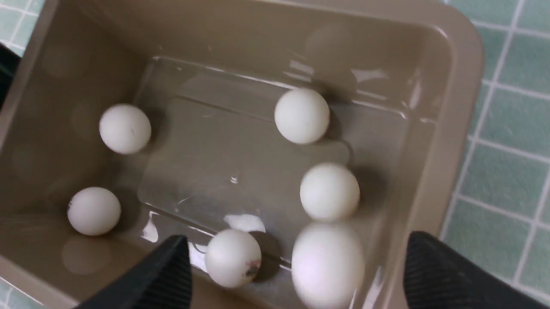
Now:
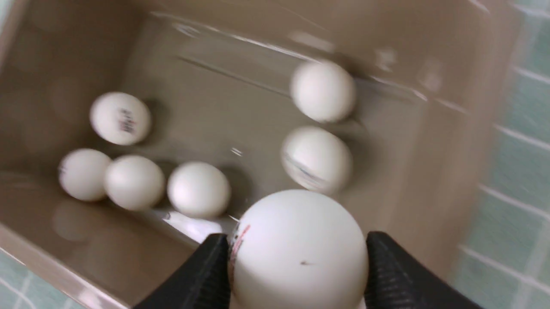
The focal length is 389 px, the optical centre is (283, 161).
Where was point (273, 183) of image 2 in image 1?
[269, 207]
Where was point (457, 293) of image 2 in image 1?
on the gripper
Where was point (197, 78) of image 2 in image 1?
[193, 113]
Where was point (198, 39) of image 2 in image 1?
[193, 77]
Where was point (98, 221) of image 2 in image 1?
[106, 254]
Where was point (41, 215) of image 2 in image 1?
[53, 252]
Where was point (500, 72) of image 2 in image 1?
[457, 90]
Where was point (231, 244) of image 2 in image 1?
on the gripper
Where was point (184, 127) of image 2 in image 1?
[184, 160]
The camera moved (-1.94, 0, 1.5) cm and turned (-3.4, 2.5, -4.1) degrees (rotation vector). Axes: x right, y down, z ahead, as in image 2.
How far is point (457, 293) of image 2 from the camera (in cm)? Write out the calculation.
Same point in image 1: it moves with the camera, so can't triangulate
Depth by eye: about 8.2 cm
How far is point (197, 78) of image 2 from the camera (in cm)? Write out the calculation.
Same point in image 1: (193, 113)
Lens distortion: small
Corrected for the turn = (193, 113) rotated by (3.4, -2.5, 4.1) degrees = (179, 82)
Parallax in x = 179 - 197 = -18 px
Pixels from centre = 179 - 283 = -104 px
Depth = (focal length * move right - pixels from centre * move ahead) / parallax = (389 * (-1.94) - (-104) * 1.5) / (-18) = (-754.66 - (-156)) / (-18) = -598.66 / (-18) = 33.3 cm
